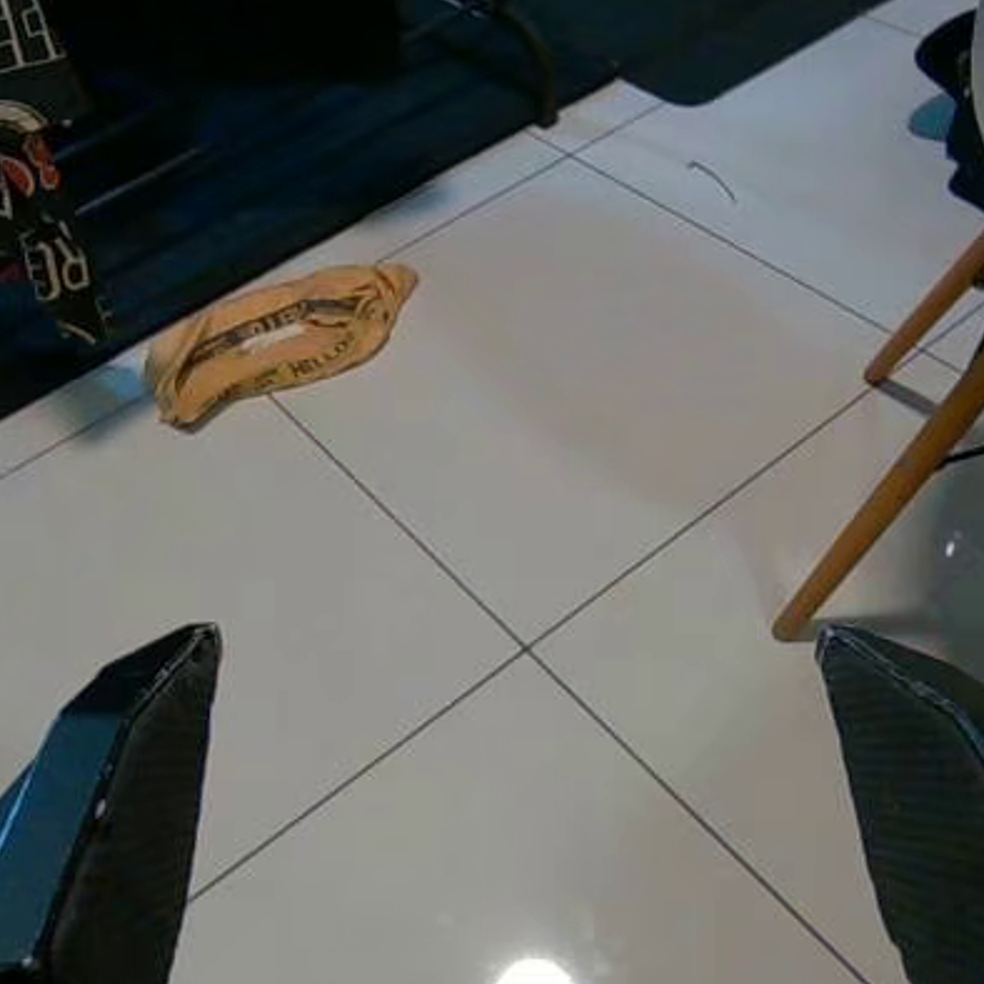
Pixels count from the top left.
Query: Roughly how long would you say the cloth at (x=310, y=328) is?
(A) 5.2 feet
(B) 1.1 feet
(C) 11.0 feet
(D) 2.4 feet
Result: B
